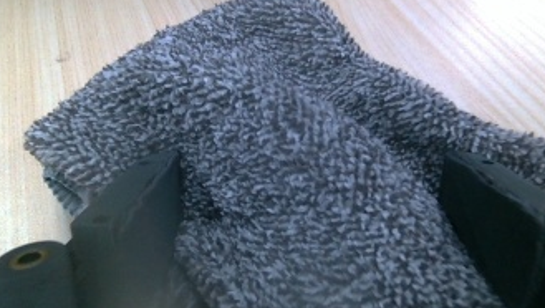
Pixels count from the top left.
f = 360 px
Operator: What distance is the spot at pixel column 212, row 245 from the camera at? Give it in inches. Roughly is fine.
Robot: Close to 3 inches.
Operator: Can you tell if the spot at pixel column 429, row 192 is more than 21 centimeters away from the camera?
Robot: No.
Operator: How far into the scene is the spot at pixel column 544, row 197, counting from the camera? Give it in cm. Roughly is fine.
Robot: 7 centimeters, roughly.
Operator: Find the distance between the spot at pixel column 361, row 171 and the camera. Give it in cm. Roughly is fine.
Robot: About 9 centimeters.
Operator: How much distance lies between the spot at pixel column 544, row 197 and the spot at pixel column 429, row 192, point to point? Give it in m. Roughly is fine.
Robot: Approximately 0.03 meters.
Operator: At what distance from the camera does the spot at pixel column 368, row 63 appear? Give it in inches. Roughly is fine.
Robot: 4 inches.
